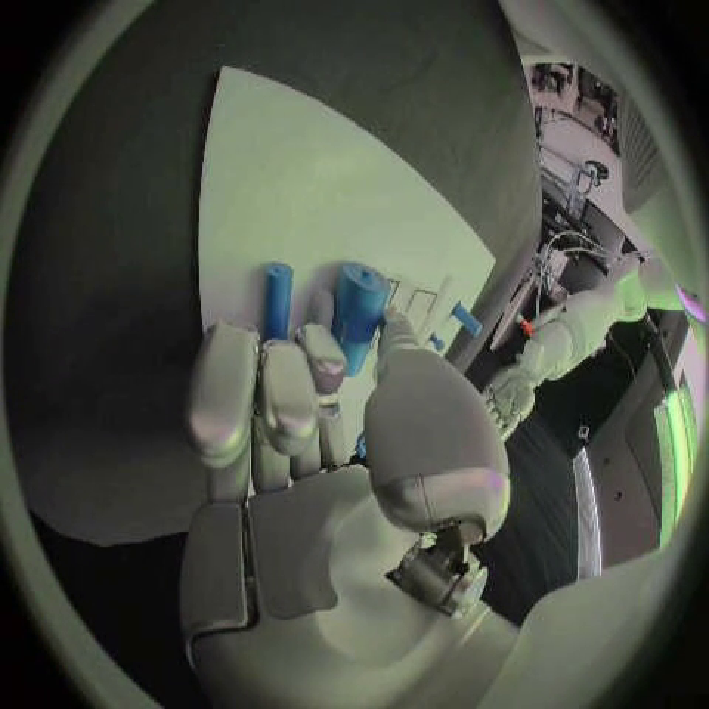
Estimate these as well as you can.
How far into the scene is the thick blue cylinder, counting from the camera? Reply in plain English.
Close to 11.8 cm.
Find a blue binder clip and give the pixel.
There isn't a blue binder clip in this view.
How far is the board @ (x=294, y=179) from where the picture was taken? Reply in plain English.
Close to 8.2 cm.
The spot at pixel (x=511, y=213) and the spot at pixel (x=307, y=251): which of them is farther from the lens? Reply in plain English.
It's the spot at pixel (x=511, y=213).
